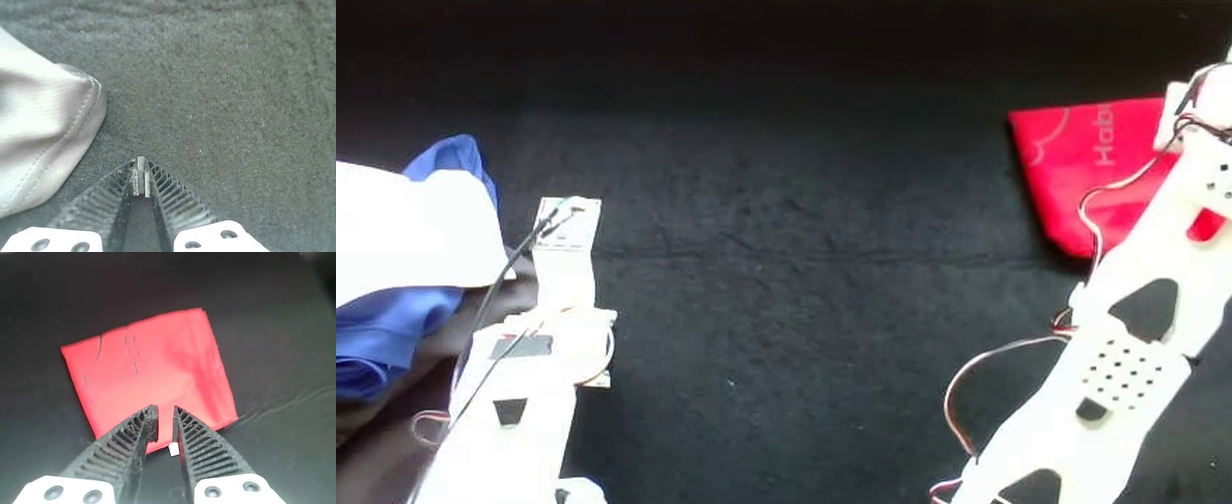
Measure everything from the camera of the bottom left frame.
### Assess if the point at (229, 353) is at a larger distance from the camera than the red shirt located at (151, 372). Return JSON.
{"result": true}

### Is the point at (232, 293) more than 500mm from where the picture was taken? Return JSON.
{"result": false}

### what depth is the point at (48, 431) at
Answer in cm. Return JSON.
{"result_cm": 26.5}

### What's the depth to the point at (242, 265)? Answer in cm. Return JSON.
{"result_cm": 35.4}

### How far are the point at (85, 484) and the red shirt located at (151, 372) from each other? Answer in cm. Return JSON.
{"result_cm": 20.2}

